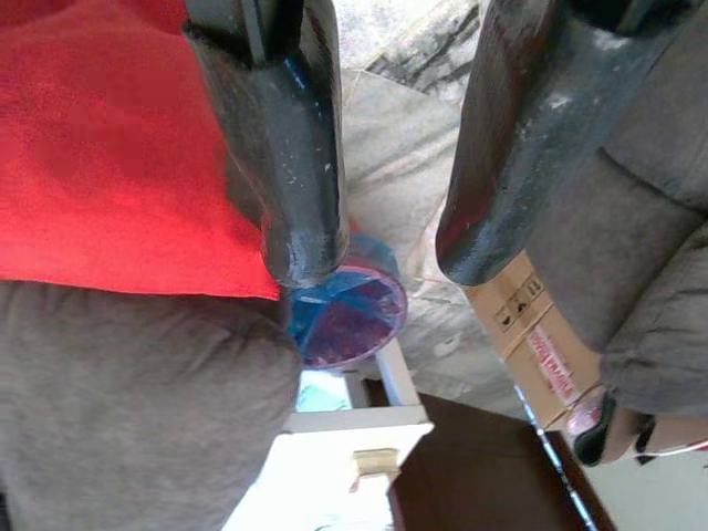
camera-to-point at (152,387) distance ... 322 mm
camera-to-point at (447,312) distance ... 1249 mm
camera-to-point at (402,446) distance ... 985 mm
camera-to-point at (532,330) distance ... 950 mm
camera-to-point at (101,290) distance ... 325 mm
camera-to-point at (664,104) distance ... 559 mm
